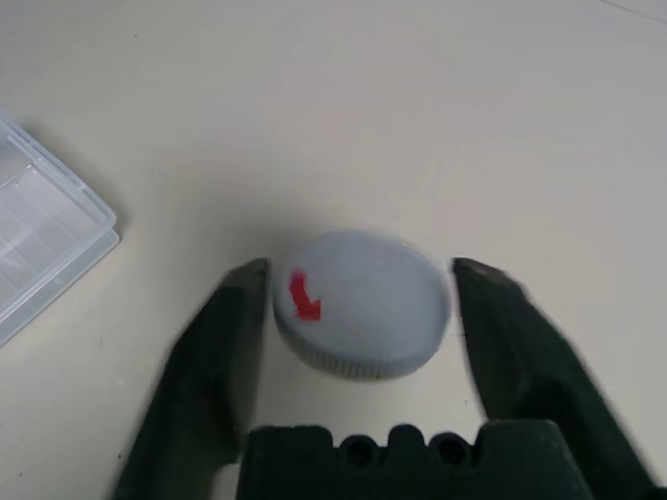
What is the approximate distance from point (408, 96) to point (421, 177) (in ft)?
0.224

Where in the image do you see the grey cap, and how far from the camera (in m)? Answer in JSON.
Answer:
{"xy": [360, 304], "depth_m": 0.109}

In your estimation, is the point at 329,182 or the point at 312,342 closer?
the point at 312,342

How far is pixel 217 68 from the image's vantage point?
11.74 inches

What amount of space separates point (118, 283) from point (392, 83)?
0.213m

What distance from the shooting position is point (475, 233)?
0.728 feet

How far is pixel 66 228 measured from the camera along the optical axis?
23.9 cm

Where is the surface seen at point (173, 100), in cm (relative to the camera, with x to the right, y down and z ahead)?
(-10.5, -10.4, 28.5)

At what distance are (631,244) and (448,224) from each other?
96 millimetres

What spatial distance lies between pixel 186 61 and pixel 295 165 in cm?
13.4

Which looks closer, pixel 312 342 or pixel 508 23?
pixel 312 342

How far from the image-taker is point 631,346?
0.629 ft

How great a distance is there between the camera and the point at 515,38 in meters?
0.297

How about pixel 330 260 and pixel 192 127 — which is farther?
pixel 192 127

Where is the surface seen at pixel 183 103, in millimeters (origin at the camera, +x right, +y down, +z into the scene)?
(-97, -101, 282)

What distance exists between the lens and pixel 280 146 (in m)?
0.259

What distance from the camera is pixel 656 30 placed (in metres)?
0.293

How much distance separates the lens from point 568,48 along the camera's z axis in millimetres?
289
